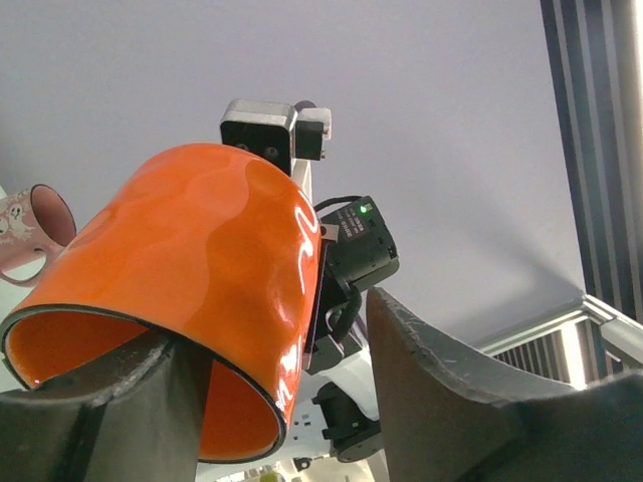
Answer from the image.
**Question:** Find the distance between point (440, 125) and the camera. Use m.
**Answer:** Roughly 0.787 m.

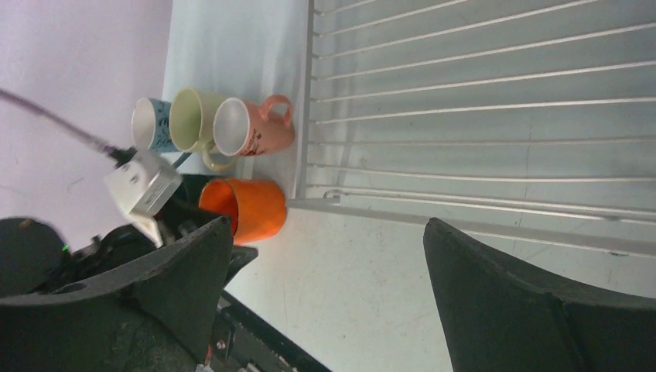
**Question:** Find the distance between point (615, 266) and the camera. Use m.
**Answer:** Roughly 0.251 m.

